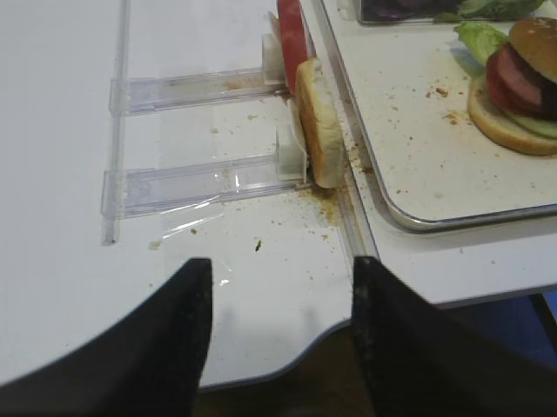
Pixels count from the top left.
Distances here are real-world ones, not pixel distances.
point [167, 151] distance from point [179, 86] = 73 millimeters
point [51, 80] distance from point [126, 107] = 82 millimeters
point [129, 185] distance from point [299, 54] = 168 millimeters
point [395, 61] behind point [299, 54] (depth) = 80 millimeters
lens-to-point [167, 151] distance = 357 millimeters
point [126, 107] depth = 383 millimeters
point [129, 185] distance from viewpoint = 339 millimeters
